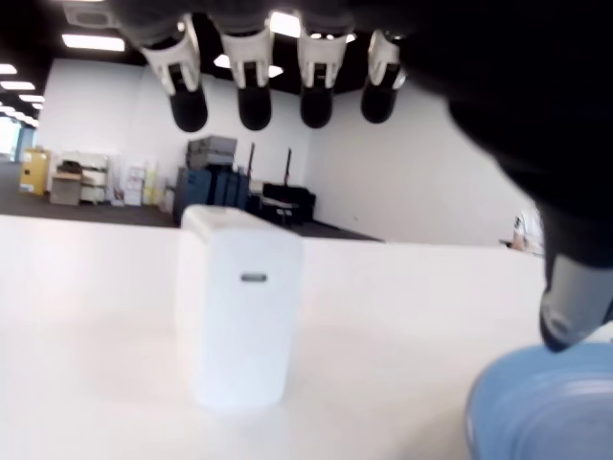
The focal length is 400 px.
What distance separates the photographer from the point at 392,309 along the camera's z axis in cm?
25.5

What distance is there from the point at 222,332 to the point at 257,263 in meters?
0.023

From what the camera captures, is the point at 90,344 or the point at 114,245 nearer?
the point at 90,344

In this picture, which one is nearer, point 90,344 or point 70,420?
point 70,420

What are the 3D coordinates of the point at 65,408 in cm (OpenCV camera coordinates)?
(-7.3, 5.4, 9.1)

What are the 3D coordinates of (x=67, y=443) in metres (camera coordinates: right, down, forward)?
(-0.064, 0.057, 0.076)

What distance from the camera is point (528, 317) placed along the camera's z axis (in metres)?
0.254

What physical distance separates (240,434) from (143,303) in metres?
0.118

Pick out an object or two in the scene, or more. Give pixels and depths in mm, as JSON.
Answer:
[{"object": "white charger", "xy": [238, 306], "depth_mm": 114}]

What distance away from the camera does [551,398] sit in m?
0.115

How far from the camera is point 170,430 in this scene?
97 mm

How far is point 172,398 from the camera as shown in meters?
0.115

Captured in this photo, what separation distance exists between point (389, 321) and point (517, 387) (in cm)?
11.3

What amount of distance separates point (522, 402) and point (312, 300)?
0.160m

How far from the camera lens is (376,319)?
229 millimetres

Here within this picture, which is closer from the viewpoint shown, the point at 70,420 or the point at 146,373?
the point at 70,420

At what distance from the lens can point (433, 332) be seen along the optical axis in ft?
0.698

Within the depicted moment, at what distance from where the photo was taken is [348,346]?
0.596 feet
